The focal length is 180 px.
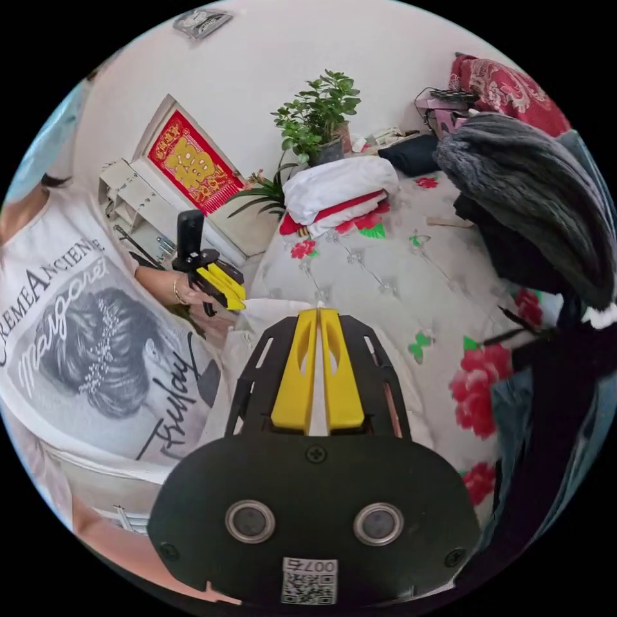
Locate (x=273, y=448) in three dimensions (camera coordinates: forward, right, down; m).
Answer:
(0.044, -0.011, 0.042)

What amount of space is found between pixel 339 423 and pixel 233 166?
65.08 inches

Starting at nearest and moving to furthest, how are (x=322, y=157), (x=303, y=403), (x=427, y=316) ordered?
(x=303, y=403)
(x=427, y=316)
(x=322, y=157)

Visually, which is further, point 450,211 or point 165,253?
point 165,253

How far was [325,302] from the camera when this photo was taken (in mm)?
362

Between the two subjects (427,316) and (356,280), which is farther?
(356,280)

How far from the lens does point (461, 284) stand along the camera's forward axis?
0.839 feet

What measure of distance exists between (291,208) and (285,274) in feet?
0.614

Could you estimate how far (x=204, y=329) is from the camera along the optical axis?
3.869ft

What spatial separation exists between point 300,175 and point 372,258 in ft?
1.128

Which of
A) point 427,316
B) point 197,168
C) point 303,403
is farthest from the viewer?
point 197,168

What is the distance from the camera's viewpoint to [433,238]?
0.320 meters

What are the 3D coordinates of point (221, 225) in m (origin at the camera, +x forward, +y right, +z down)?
(1.625, -0.890, -0.849)

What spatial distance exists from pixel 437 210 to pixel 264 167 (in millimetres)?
1143

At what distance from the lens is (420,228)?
1.138 ft

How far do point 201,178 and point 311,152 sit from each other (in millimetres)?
1285

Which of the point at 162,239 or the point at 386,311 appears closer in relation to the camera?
the point at 386,311

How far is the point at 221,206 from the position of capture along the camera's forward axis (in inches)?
56.31

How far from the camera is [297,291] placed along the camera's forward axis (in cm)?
40.9

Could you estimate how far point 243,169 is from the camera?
3.340ft

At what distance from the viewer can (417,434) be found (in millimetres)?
186

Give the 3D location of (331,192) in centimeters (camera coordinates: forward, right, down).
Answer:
(38.8, 5.5, -27.9)

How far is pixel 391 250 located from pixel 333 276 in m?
0.137
